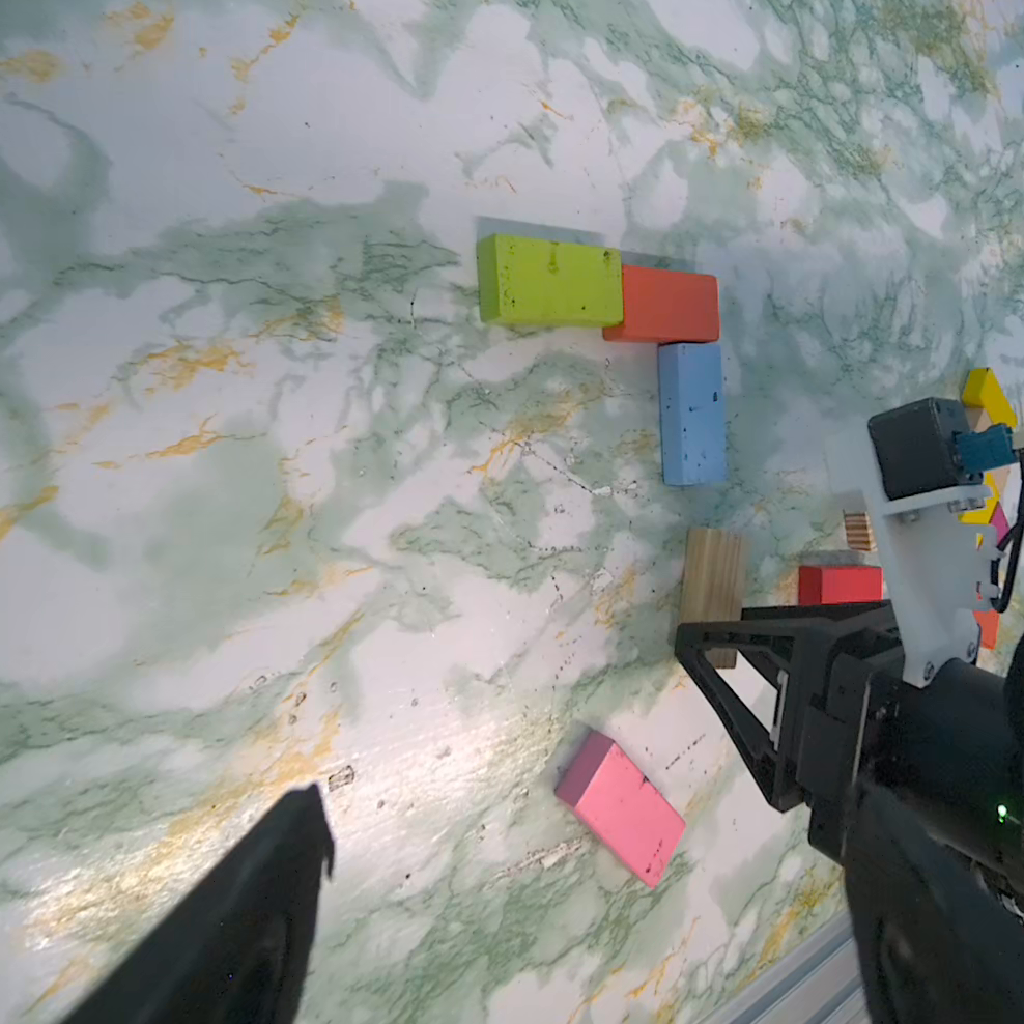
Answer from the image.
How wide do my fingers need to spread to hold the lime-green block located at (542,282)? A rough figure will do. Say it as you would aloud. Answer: Three centimetres.
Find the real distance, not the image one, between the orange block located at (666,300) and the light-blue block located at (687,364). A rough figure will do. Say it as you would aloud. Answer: Three centimetres.
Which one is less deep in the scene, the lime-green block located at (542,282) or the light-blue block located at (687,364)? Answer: The lime-green block.
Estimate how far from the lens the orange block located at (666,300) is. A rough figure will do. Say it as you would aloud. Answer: Thirty-one centimetres.
